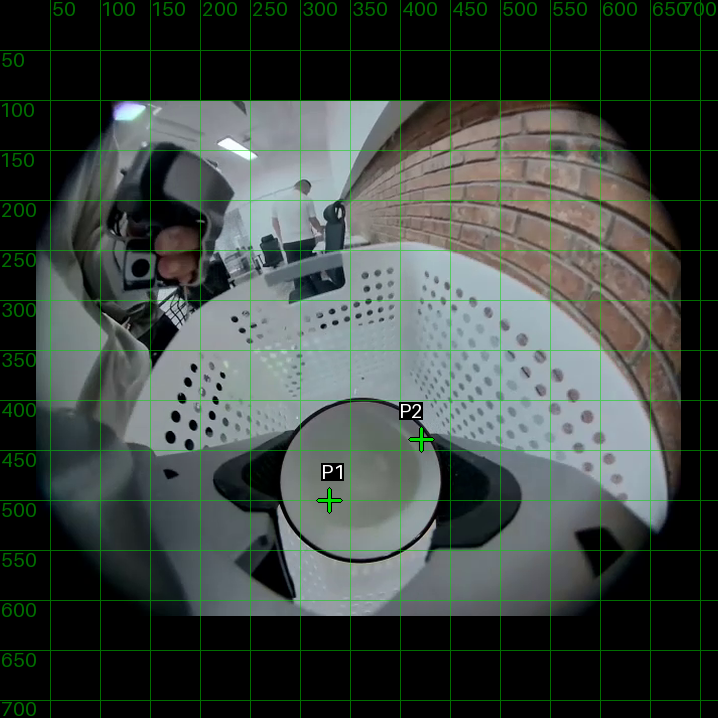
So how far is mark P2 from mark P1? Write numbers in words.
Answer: Five centimetres
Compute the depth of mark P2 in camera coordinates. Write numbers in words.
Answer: Six centimetres
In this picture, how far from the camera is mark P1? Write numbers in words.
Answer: Six centimetres
